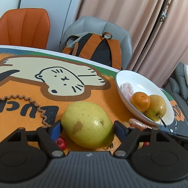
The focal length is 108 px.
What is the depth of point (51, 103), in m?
0.192
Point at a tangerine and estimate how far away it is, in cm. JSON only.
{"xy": [140, 101], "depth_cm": 19.2}
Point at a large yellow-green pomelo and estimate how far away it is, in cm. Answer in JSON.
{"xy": [88, 125], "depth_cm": 11.4}
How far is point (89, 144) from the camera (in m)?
0.115
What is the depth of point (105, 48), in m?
0.578
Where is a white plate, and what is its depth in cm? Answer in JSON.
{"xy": [137, 80], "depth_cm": 32.1}
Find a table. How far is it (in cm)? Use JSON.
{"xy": [17, 89], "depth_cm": 18.4}
